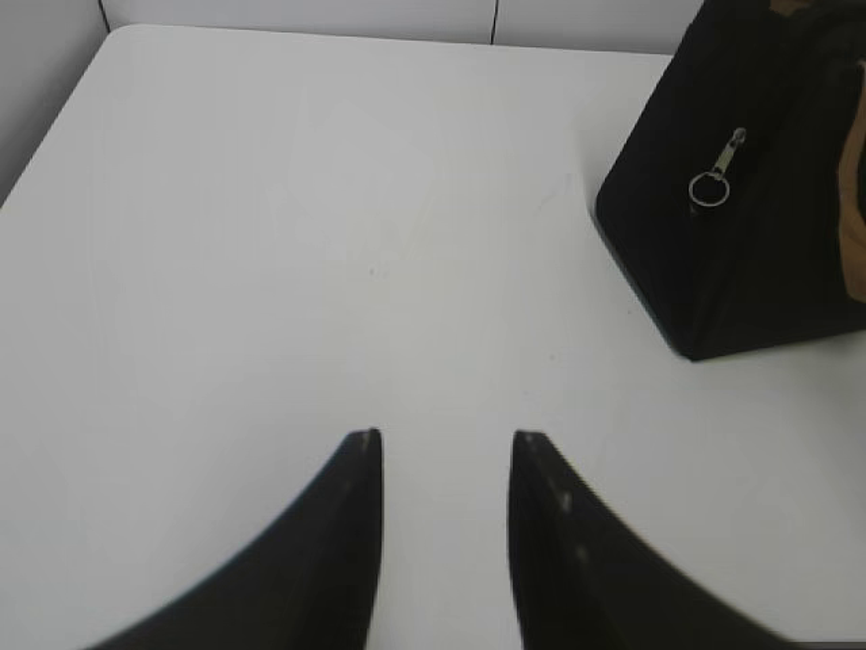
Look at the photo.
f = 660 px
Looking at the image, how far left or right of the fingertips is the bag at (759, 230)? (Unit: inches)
The TCP must translate sideways to align with the bag at (759, 230), by 6.6 in to the right.
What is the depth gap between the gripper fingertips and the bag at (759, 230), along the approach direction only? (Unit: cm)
Projected onto the approach axis, the distance from the fingertips to the bag at (759, 230) comes to 24.4 cm.
